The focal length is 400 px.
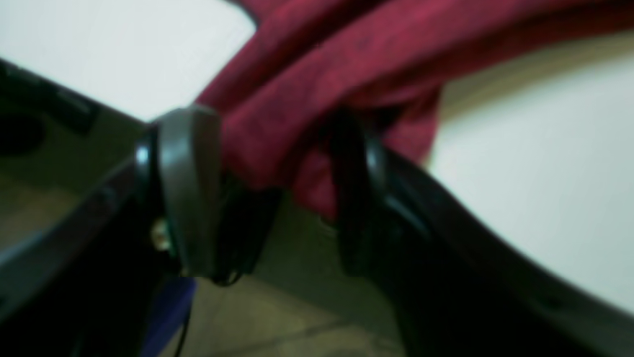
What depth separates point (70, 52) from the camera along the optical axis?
135 millimetres

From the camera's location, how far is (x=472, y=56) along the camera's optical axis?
12.6cm

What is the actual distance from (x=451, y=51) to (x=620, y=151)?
0.213 feet

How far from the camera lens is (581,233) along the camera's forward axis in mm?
142

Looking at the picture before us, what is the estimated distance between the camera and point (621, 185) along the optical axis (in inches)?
5.45

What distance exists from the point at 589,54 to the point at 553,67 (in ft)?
0.04

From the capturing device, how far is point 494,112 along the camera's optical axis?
136mm

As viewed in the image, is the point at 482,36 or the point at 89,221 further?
the point at 482,36

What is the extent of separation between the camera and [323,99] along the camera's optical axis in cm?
10.6

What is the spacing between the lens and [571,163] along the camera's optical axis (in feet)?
0.45

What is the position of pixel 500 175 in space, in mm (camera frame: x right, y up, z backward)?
(61, 1, -140)

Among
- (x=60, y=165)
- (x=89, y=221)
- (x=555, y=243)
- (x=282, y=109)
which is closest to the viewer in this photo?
(x=89, y=221)

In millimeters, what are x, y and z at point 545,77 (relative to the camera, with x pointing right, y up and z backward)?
(72, 32, -133)

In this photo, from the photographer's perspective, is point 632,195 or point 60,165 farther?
point 60,165

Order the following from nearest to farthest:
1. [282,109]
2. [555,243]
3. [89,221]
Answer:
[89,221], [282,109], [555,243]

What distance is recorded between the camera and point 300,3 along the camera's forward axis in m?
0.11

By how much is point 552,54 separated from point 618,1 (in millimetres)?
21

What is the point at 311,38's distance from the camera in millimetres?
112

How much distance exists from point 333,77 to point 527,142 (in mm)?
73

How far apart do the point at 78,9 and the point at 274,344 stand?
95.5 cm

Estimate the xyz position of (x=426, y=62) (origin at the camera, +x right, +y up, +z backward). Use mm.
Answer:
(31, 34, -118)
